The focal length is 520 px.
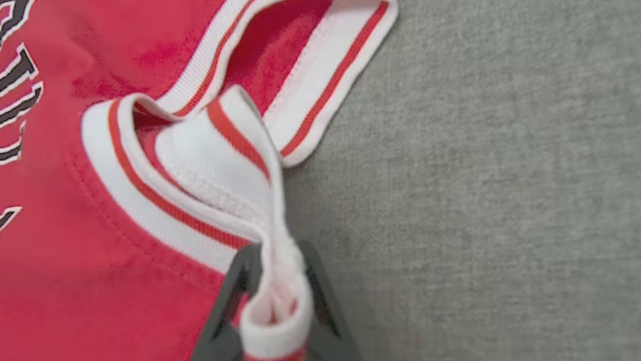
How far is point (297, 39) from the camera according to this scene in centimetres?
15.4

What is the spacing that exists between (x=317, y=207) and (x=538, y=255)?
5.0 centimetres

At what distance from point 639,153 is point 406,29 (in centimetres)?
6.4

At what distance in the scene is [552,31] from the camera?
12.4cm

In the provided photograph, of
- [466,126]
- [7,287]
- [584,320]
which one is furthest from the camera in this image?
[7,287]

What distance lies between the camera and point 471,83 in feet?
0.415

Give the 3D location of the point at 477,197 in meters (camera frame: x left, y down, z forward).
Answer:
(-0.033, 0.004, 0.115)

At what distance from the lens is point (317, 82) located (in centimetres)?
14.6

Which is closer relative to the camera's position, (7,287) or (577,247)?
(577,247)

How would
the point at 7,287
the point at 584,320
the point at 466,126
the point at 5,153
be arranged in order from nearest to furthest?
the point at 584,320
the point at 466,126
the point at 7,287
the point at 5,153

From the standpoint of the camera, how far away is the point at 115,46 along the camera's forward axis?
0.576 feet

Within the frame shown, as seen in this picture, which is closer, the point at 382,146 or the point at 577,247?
the point at 577,247

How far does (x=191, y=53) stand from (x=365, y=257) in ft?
0.290

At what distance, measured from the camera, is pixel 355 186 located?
0.128 m

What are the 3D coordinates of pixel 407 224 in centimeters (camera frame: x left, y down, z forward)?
(-1.9, 1.0, 11.9)

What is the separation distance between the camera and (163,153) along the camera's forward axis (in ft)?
0.422

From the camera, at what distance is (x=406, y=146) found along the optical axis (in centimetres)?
12.7

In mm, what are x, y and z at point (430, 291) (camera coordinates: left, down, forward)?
(-22, 23, 110)

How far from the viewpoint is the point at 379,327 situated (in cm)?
11.2

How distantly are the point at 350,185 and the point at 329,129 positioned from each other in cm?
1.9

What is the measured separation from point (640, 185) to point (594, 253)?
16 millimetres

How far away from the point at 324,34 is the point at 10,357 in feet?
0.437

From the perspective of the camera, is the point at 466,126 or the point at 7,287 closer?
the point at 466,126
